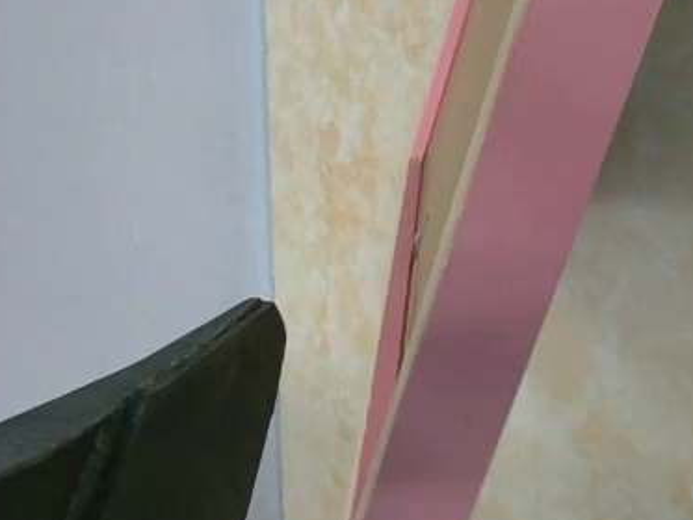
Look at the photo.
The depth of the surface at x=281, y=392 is 64 centimeters.
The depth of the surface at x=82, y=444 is 9 centimeters.
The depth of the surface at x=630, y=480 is 37 centimeters.
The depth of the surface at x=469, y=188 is 14 centimeters.
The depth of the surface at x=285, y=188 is 62 centimeters.
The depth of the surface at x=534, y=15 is 13 centimeters.
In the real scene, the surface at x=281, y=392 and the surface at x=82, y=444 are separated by 56 centimeters, point to point.
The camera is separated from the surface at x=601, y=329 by 38 centimeters.
